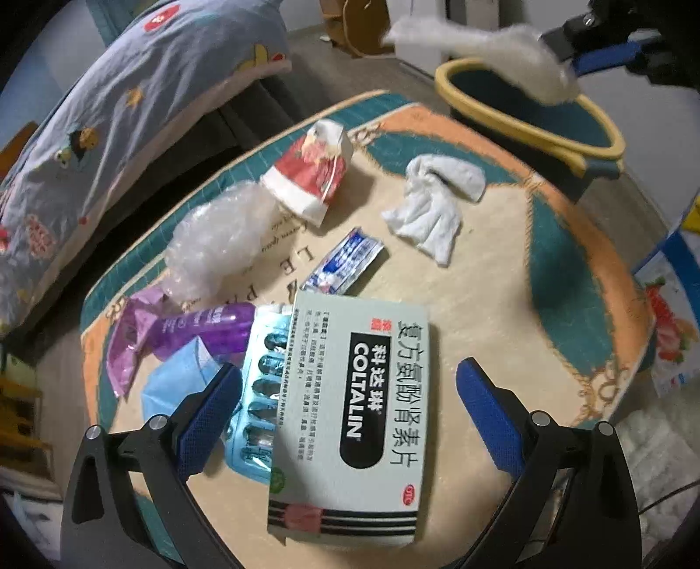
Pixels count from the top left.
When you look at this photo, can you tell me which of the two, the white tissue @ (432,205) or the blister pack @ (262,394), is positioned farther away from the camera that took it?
the white tissue
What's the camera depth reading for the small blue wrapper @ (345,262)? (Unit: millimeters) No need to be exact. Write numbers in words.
one hundred seventy-one millimetres
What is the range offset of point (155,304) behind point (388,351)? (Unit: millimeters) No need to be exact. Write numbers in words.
forty-four millimetres
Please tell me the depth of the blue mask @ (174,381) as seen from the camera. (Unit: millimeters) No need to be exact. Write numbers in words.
one hundred thirty-one millimetres
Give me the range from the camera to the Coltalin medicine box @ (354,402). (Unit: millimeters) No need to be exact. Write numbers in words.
one hundred fourteen millimetres
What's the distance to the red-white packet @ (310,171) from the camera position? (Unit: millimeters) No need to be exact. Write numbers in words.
one hundred ninety-six millimetres
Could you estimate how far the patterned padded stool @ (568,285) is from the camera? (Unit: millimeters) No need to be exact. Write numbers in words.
one hundred forty millimetres
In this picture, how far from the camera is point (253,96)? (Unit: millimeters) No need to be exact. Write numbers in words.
three hundred seventy-two millimetres
